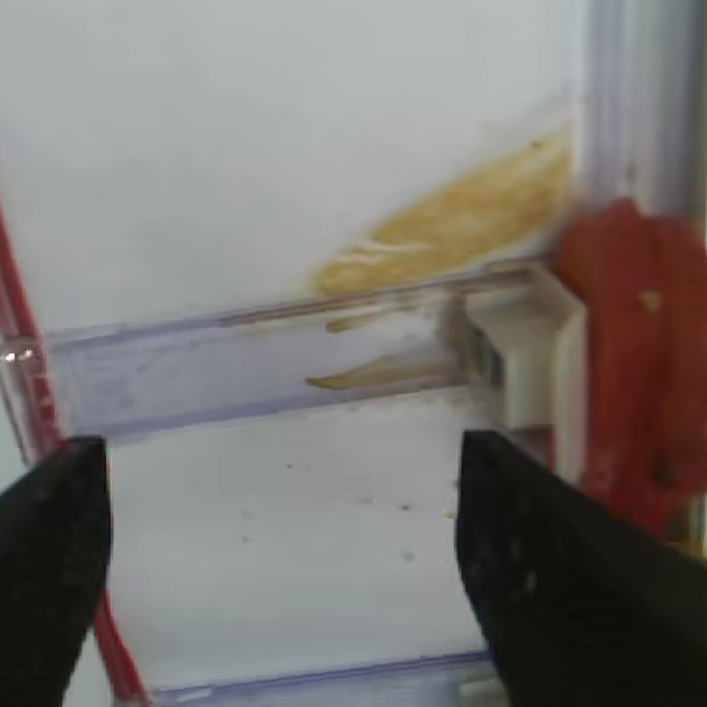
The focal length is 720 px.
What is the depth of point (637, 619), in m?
0.066
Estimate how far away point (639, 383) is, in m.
0.156
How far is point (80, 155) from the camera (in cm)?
19.5
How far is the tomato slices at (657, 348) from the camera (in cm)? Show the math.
Real span ≈ 6.6 cm
Endpoints: (639, 209), (679, 510)
Span in pixels = sqrt((679 - 639)^2 + (510 - 209)^2) = 304 px
Distance = focal length * real span / span in pixels = 720 * 6.6 / 304 = 15.6 cm
